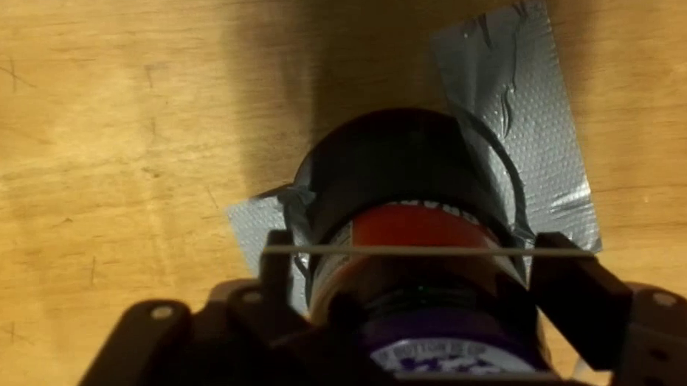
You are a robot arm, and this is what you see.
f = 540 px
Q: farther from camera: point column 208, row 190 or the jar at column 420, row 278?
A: Point column 208, row 190.
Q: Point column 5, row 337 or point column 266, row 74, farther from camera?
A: Point column 5, row 337.
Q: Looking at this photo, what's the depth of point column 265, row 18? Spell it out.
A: Twenty-three centimetres.
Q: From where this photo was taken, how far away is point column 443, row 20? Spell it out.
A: Twenty-three centimetres.
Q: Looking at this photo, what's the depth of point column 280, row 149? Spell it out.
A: Twenty-five centimetres.
